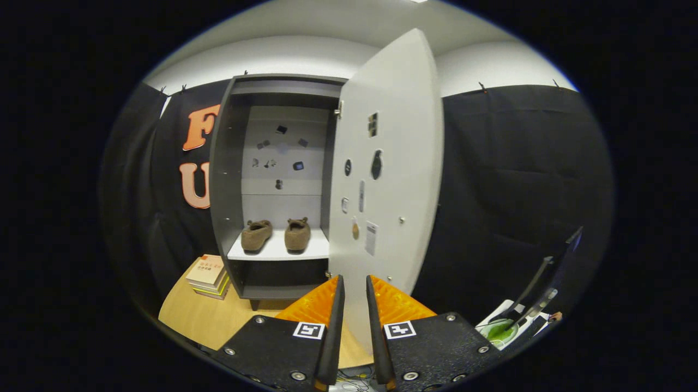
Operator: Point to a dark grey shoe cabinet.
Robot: [222, 190]
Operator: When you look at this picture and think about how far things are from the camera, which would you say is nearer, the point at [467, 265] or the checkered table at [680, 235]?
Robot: The camera can't see the checkered table from here.
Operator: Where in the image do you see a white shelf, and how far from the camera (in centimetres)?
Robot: [278, 252], 50.3 cm
